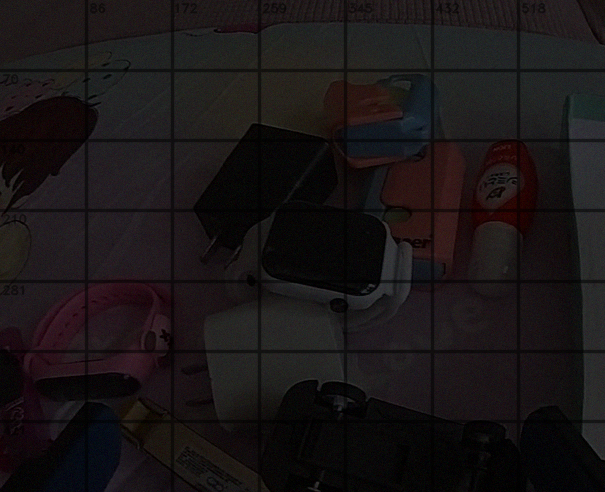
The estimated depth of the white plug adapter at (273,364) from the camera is fourteen centimetres.
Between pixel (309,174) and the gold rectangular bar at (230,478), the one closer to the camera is the gold rectangular bar at (230,478).
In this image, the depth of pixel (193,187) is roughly twenty-four centimetres.
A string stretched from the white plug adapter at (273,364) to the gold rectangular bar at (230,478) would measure four centimetres.
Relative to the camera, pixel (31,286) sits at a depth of twenty-two centimetres.
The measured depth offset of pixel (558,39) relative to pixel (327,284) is fifteen centimetres.
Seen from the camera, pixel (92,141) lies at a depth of twenty-eight centimetres.
